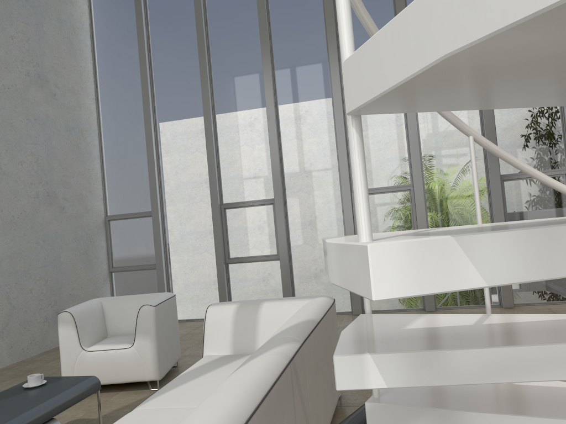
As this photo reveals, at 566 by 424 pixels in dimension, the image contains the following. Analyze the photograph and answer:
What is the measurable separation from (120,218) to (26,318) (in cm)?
205

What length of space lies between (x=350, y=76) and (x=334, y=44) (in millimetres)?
6321

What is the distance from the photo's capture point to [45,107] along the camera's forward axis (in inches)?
246

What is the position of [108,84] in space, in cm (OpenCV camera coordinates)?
(-261, -192, 734)

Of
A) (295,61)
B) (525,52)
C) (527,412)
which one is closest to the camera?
(525,52)

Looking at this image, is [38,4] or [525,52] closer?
[525,52]

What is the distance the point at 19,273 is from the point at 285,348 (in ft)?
15.0

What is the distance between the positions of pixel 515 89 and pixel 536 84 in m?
0.02

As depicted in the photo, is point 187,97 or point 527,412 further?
point 187,97

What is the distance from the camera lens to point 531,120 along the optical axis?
602 cm

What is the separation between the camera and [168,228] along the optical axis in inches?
279

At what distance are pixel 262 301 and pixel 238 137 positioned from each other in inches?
149

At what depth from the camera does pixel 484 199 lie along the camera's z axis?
6.13 m

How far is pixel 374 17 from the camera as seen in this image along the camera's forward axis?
646 centimetres

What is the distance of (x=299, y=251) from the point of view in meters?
6.66

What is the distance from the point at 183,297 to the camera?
703cm

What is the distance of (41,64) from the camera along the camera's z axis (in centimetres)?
625

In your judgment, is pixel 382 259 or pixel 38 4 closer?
pixel 382 259

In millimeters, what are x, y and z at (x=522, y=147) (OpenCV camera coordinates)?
(2954, -801, 6042)

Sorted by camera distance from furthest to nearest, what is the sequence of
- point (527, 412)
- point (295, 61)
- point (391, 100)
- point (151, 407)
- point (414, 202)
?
point (295, 61)
point (414, 202)
point (151, 407)
point (527, 412)
point (391, 100)

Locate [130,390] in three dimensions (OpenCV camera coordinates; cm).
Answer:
(-125, 147, 402)

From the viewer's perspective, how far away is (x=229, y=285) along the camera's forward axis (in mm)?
6879

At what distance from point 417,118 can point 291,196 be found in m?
1.94
